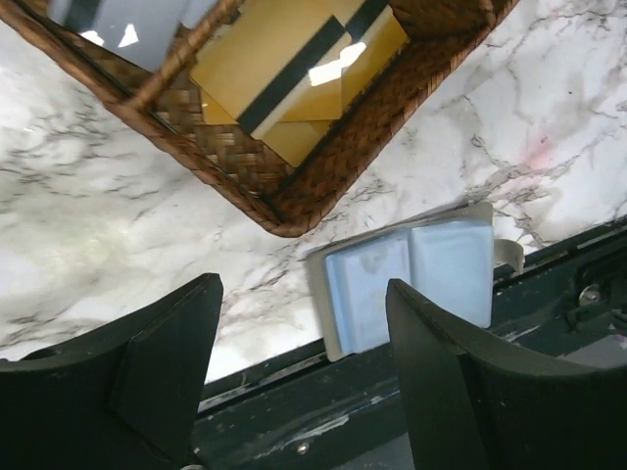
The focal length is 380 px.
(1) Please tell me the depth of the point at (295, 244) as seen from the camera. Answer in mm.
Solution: Approx. 282 mm.
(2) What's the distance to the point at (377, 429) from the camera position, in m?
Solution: Approx. 0.380 m.
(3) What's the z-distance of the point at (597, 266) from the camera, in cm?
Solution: Approx. 39.6 cm.
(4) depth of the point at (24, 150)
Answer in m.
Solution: Approx. 0.209 m.
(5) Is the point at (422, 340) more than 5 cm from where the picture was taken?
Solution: Yes.
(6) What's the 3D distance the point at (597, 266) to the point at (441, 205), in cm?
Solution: Approx. 21.6 cm.
